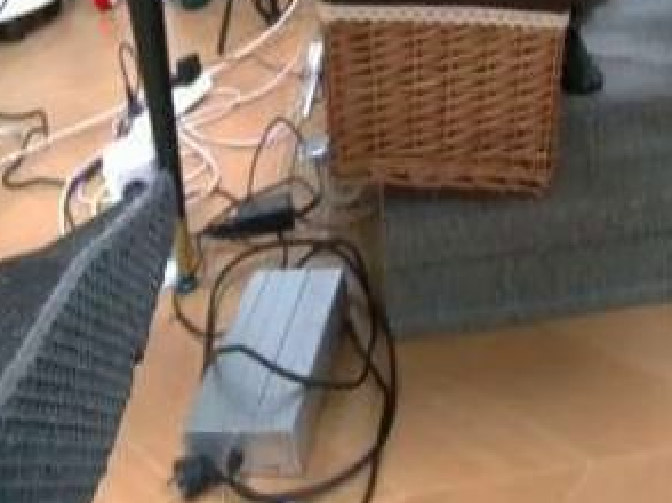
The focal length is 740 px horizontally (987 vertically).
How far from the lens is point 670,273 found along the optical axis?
0.92 m

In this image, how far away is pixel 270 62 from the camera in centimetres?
180.9

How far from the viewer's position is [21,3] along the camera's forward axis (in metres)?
2.26

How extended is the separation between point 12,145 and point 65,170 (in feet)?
0.73

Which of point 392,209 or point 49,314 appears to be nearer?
point 49,314

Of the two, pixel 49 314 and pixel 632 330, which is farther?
pixel 632 330

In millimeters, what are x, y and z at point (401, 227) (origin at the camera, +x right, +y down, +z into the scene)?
(86, -25, 942)

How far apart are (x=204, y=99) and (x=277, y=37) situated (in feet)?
1.03

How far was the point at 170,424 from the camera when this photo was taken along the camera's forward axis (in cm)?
94.6

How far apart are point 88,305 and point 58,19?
254.3 cm

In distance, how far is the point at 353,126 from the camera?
94.2 cm

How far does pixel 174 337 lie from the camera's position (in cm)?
107.5

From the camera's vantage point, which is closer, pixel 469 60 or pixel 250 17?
pixel 469 60

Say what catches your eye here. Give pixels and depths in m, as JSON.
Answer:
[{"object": "wicker basket", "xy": [446, 74], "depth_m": 0.897}]

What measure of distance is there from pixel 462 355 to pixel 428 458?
0.480 ft

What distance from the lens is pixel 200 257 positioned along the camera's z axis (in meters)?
1.21

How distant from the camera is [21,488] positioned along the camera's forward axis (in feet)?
0.26

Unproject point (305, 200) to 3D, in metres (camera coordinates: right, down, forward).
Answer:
(-0.048, -0.069, 1.287)
